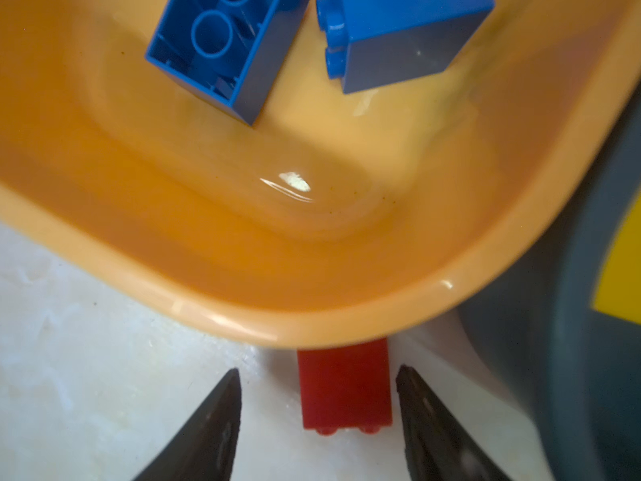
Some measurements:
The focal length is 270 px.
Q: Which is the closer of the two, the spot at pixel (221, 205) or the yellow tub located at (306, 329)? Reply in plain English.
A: Of the spot at pixel (221, 205) and the yellow tub located at (306, 329), the camera is closer to the yellow tub located at (306, 329).
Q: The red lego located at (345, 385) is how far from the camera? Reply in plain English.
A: The camera sees the red lego located at (345, 385) at a depth of 3.7 inches.
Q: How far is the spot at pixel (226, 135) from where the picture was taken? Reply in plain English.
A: The camera is separated from the spot at pixel (226, 135) by 4.1 inches.
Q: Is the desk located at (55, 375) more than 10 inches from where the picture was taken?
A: no
